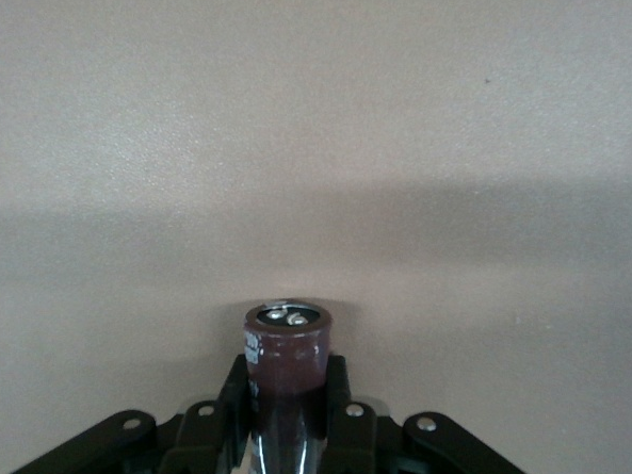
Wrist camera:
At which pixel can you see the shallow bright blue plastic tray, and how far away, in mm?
shallow bright blue plastic tray not visible
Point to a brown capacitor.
<288, 364>
